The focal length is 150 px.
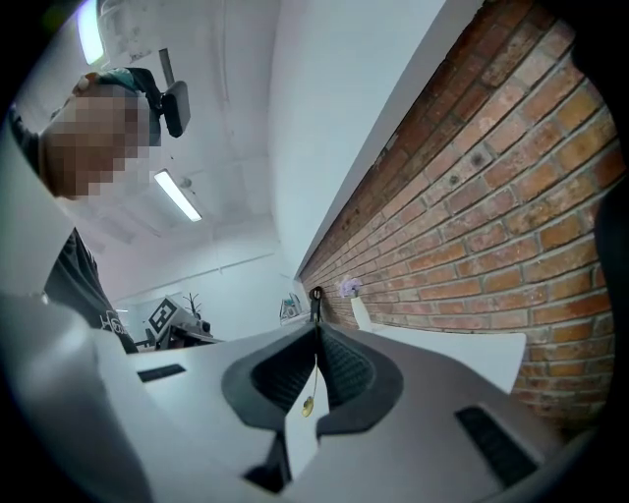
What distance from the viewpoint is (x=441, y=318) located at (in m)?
0.419

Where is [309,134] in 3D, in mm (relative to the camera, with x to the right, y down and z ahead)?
(-43, -659, 712)

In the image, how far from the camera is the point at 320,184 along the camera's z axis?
0.769 metres

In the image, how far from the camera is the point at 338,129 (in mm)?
484

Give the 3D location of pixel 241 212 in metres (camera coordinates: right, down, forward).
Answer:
(-1.695, -0.853, 3.071)

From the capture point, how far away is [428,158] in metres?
0.345

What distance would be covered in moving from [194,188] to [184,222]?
1.323m

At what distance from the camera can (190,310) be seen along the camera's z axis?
254.7 centimetres

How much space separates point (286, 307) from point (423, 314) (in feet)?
8.225

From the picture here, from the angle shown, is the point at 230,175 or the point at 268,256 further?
the point at 268,256

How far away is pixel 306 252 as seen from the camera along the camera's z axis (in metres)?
1.485

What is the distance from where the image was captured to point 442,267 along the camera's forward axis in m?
0.398

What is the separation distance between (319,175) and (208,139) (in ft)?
6.241

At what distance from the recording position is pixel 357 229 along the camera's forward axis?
31.87 inches

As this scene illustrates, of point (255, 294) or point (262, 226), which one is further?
point (262, 226)

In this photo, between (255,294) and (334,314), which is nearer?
(334,314)

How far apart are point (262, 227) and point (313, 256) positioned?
231.2cm
